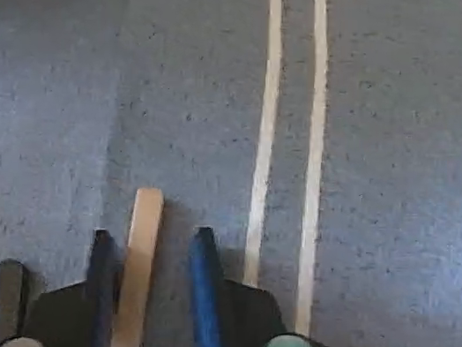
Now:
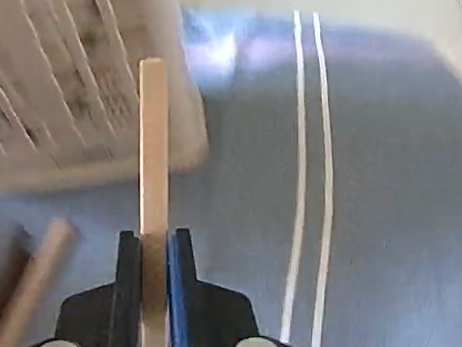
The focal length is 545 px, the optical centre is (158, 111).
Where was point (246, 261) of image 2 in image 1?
[180, 132]
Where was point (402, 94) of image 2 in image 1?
out of view
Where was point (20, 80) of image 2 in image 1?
out of view
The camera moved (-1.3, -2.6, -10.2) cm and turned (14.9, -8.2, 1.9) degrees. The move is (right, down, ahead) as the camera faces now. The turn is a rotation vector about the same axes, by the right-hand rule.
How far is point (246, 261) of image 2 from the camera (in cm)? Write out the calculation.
In image 1: (180, 132)
Lens distortion: too large to triangulate
Estimated depth ~ 23.9 cm
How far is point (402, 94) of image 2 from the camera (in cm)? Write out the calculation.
In image 1: out of view, so can't triangulate
Estimated depth ~ 28.5 cm
